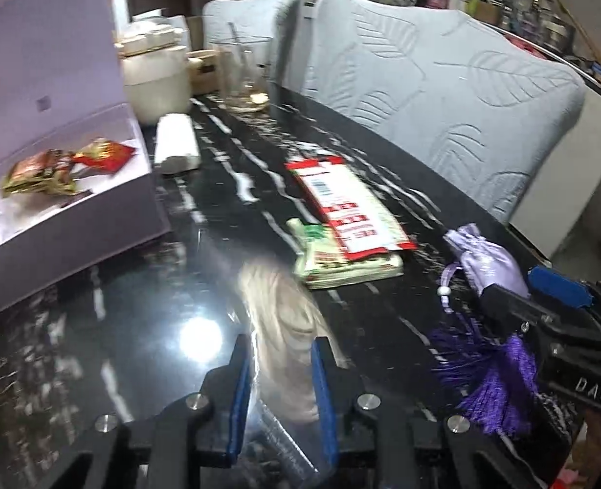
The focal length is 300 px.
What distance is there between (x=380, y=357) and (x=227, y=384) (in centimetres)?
11.3

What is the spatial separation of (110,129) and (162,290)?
0.274 meters

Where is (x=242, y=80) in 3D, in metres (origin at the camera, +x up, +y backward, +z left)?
(0.233, -0.372, 0.077)

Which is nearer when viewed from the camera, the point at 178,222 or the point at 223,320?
the point at 223,320

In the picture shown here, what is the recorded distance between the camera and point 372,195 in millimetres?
257

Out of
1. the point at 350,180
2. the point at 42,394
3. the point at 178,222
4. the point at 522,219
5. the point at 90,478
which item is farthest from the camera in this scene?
the point at 522,219

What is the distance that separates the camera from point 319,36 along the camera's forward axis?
43.7 centimetres

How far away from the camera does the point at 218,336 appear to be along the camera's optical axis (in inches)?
6.75

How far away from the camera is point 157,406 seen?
13.6 cm

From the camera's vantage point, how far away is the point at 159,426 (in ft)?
0.193

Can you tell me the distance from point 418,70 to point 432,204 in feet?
0.773

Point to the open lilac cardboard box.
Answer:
[51,211]

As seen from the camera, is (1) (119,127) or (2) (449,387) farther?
(1) (119,127)

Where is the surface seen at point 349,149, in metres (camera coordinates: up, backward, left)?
(0.113, -0.341, -0.059)

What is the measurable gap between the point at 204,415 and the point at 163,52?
412 millimetres

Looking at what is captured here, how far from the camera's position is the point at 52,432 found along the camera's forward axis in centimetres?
10.8

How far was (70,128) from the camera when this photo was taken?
28.2 cm

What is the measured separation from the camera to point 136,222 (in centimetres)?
20.7
